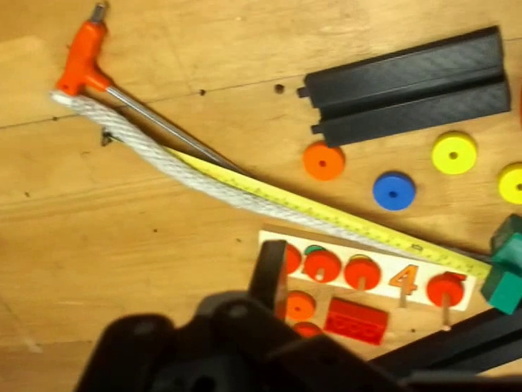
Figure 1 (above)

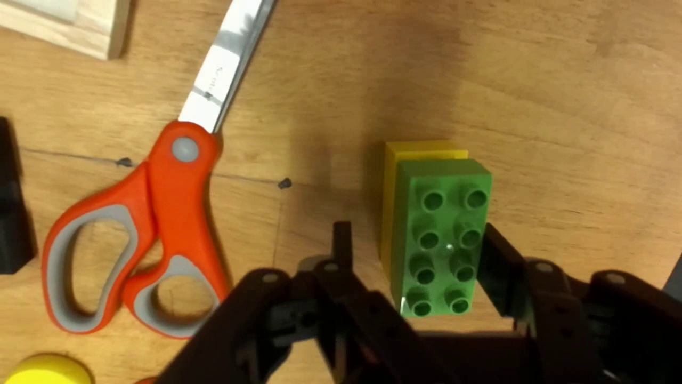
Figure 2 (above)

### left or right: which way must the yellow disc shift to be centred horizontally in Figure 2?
right

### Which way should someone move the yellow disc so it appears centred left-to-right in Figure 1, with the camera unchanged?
left

